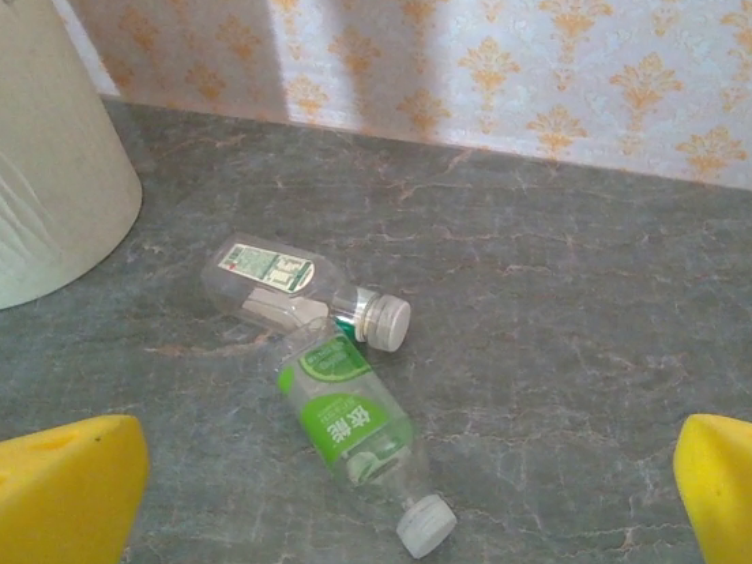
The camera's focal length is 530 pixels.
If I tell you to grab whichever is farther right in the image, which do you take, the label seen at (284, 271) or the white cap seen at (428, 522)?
the white cap
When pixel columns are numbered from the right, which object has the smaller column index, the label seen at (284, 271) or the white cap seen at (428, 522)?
the white cap
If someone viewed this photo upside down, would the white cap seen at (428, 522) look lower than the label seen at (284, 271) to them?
no
